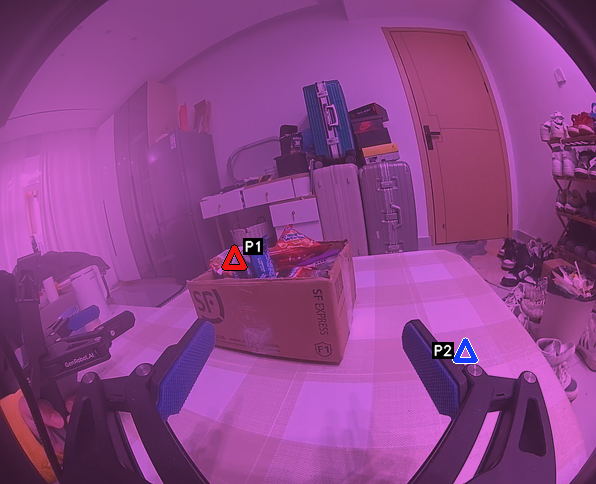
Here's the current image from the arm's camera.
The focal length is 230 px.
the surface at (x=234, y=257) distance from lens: 0.28m.
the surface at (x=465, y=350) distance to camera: 0.20m.
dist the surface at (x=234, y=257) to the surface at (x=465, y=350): 0.30m.
